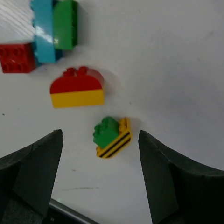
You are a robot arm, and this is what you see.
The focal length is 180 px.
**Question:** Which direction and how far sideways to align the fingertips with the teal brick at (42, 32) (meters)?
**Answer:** Seen from the wrist camera, the teal brick at (42, 32) is offset from the fingertips by 0.060 m left.

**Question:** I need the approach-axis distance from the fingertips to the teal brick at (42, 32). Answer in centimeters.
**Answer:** Along where the gripper points, the separation between its tips and the teal brick at (42, 32) is 9.7 cm.

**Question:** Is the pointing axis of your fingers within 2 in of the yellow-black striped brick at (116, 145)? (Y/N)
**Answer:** N.

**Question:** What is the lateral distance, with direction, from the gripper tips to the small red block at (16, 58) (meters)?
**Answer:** The lateral shift required before the jaws line up with the small red block at (16, 58) is 0.093 m left.

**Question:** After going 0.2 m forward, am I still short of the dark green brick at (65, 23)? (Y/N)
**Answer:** N.

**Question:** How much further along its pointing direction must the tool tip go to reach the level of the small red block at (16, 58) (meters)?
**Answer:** The axial distance from the jaws to the small red block at (16, 58) is 0.088 m.

